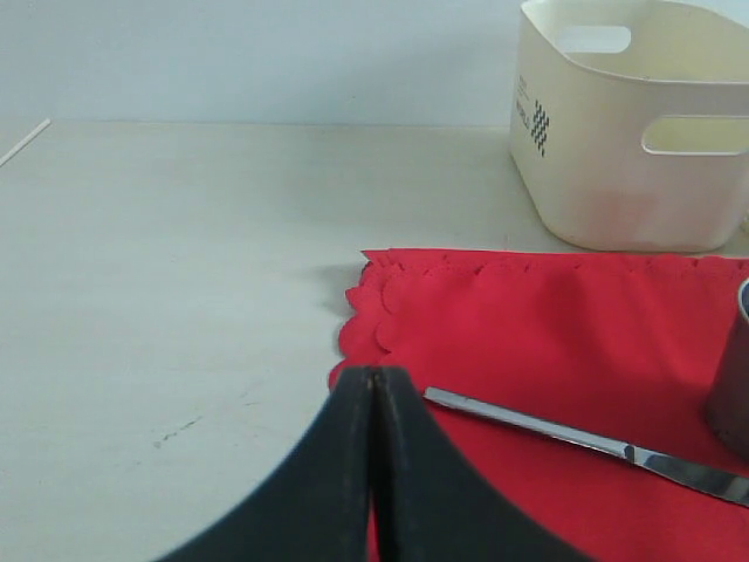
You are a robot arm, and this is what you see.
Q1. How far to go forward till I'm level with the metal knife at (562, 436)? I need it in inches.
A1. 5.9

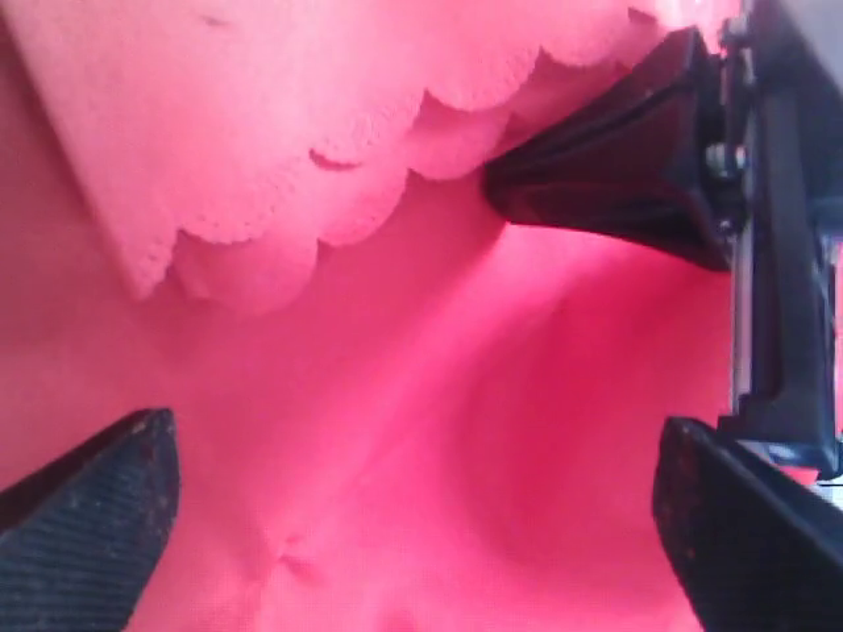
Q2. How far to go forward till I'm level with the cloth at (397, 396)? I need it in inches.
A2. 3.3

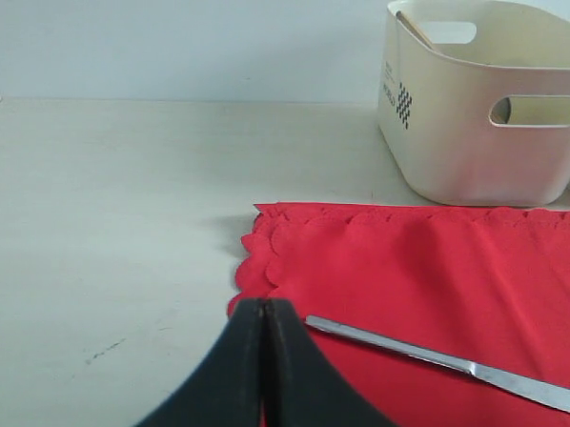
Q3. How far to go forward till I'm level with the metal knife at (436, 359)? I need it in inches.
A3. 5.9

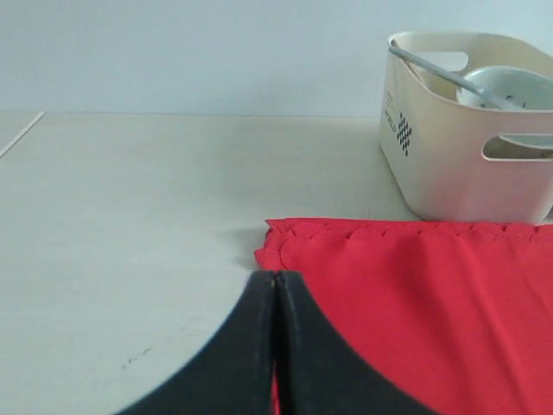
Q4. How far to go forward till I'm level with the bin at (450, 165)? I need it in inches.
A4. 11.4

